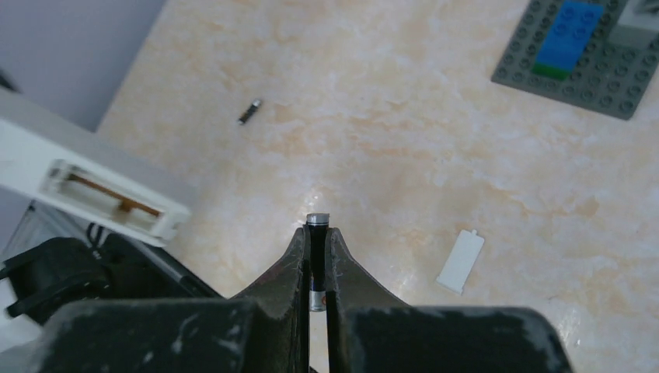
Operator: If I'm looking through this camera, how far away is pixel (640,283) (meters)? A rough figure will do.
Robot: That's 0.28 m.
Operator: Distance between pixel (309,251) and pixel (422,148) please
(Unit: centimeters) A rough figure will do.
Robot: I'd say 29 cm.
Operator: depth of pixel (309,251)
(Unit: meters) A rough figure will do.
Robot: It's roughly 0.11 m from the lens.
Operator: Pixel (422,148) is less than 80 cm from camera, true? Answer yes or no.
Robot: Yes.
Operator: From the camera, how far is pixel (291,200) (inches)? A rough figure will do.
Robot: Roughly 16 in from the viewpoint.
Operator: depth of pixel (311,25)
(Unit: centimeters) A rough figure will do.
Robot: The camera is 46 cm from pixel (311,25).
